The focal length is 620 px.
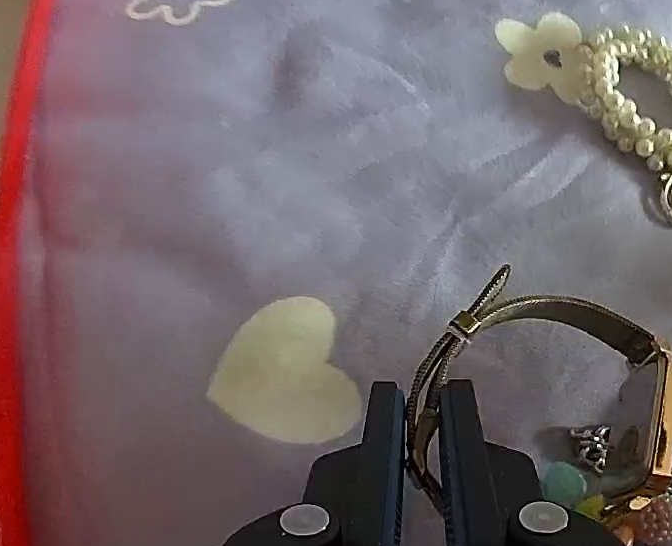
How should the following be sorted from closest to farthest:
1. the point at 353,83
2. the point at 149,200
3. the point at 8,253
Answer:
the point at 8,253 → the point at 149,200 → the point at 353,83

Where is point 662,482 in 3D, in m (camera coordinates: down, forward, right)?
(0.045, 0.111, 0.067)

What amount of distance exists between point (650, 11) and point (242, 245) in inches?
7.46

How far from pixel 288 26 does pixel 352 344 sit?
118mm

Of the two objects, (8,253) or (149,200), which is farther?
(149,200)

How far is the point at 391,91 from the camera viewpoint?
7.61 inches

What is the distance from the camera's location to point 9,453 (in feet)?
0.419

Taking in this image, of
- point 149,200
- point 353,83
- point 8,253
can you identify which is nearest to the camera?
point 8,253

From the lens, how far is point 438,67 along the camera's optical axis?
19.9 cm

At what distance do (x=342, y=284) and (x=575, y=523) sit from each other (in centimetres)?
9.7

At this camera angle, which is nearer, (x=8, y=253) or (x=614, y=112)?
(x=8, y=253)

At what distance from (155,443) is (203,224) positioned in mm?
61

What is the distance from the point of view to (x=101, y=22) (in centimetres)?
20.6

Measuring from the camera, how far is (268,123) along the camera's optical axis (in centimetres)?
18.6

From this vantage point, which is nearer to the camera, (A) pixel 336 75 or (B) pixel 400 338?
(B) pixel 400 338

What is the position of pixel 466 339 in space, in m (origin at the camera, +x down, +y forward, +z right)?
(0.014, 0.127, 0.027)

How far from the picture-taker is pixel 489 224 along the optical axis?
172 mm

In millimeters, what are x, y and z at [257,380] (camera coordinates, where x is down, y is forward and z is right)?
(26, 149, -19)

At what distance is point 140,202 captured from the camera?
0.566 feet

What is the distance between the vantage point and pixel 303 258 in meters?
0.166

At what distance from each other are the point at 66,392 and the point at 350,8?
0.159 metres

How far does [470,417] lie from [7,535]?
10.2cm

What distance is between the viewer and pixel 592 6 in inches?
8.39
